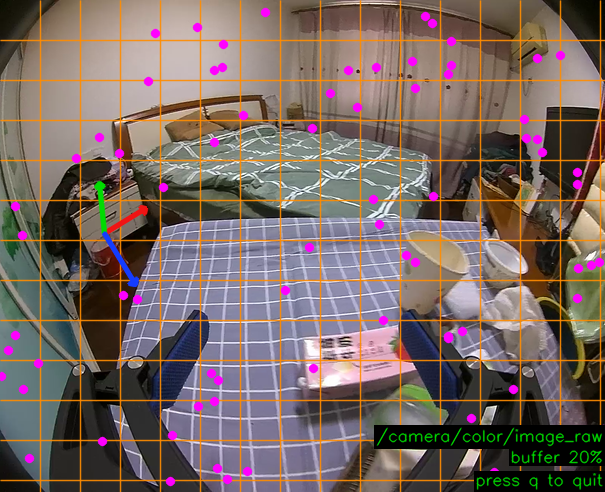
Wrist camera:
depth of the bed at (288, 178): 111cm.
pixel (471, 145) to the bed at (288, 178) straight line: 249cm.
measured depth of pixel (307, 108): 297cm.
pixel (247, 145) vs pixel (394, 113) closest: Pixel (247, 145).
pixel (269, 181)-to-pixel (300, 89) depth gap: 182cm.
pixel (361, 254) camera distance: 35cm.
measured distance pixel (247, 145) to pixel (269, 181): 94cm.
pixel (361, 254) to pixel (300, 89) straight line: 349cm.
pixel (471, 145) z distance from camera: 203cm.
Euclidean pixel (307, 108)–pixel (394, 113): 128cm.
